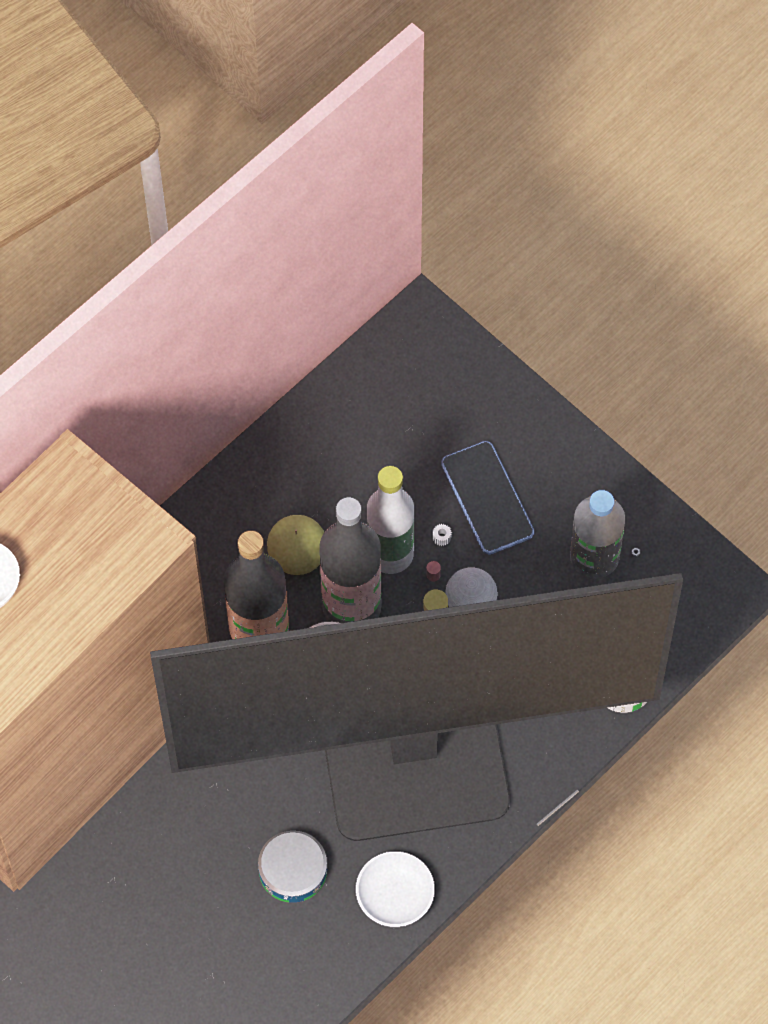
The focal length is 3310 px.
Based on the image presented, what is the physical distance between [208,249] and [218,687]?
524 millimetres

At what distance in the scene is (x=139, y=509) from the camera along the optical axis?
3.811 m

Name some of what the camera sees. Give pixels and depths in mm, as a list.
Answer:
- phone (487, 497): 4327 mm
- bowl (395, 889): 4109 mm

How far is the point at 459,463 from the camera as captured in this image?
4347mm

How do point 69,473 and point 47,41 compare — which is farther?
point 47,41

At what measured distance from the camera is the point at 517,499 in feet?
14.190

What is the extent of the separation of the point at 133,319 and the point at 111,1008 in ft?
2.787

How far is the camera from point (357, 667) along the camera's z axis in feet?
12.561

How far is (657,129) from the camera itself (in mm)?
5303

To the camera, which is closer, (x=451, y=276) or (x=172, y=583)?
(x=172, y=583)

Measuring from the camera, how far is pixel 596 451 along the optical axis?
14.313 ft

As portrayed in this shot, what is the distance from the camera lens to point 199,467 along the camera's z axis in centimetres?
438.0

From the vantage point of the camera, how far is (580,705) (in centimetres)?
405.7

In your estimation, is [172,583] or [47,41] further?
[47,41]

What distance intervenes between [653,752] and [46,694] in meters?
1.376

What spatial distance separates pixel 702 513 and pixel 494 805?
1.008 m

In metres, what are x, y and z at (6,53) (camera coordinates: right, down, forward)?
(-0.551, -0.669, 4.828)

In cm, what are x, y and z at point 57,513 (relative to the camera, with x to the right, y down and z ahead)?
(-37.6, 0.2, 380.9)
